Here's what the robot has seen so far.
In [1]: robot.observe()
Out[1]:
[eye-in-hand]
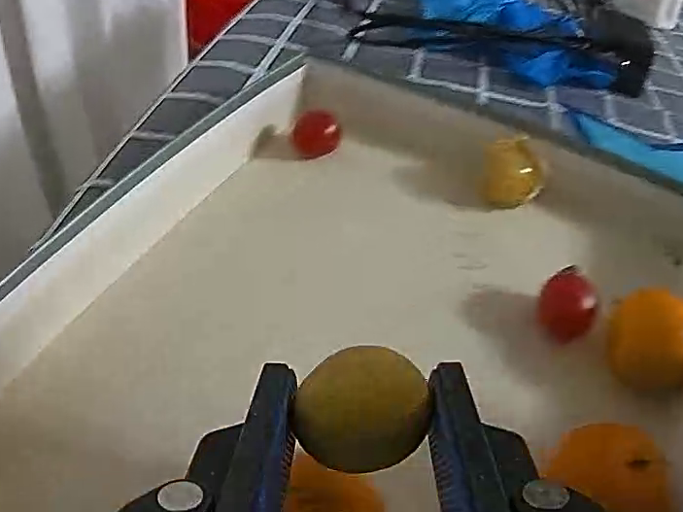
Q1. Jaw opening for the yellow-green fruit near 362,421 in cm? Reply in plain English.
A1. 2.6 cm wide.

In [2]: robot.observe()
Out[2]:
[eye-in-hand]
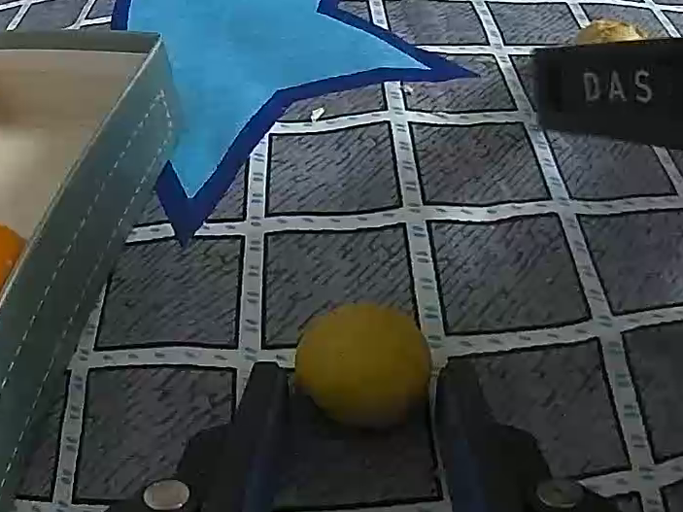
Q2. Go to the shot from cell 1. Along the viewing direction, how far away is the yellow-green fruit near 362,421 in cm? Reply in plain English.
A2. I'd say 10.4 cm.

